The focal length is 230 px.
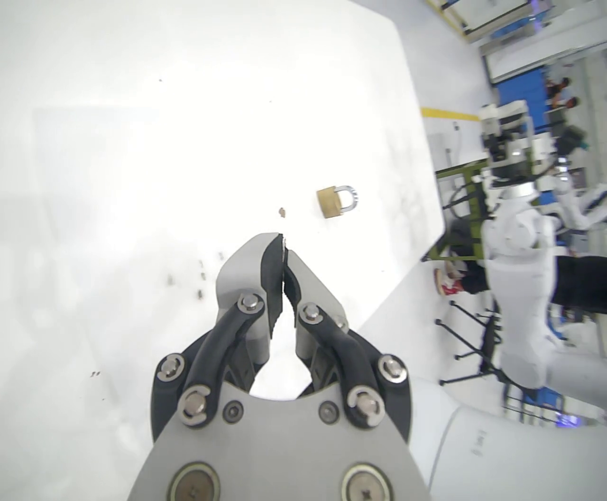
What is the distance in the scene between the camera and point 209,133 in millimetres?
249

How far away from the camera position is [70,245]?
0.568ft

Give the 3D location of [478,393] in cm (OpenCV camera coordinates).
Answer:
(250.5, 183.3, 277.8)

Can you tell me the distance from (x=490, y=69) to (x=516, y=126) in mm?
5880

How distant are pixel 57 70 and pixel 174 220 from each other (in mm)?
157

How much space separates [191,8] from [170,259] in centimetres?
28.5

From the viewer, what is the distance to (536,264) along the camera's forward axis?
38.4 centimetres

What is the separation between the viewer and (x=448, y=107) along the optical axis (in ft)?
8.661

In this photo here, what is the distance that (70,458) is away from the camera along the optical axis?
16.0cm

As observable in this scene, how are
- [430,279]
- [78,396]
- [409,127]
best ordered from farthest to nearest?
[430,279], [409,127], [78,396]

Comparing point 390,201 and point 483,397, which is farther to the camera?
point 483,397

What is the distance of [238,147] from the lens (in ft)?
0.885

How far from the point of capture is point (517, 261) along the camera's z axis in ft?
1.343

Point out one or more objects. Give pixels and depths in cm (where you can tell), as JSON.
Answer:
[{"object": "key", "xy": [284, 239]}, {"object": "lock", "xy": [335, 201], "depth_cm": 33.2}]

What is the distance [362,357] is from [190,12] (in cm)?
37.2

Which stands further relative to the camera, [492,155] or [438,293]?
[438,293]

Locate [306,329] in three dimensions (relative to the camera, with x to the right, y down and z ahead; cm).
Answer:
(0.7, 2.7, 8.1)

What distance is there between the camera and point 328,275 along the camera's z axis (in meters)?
0.359
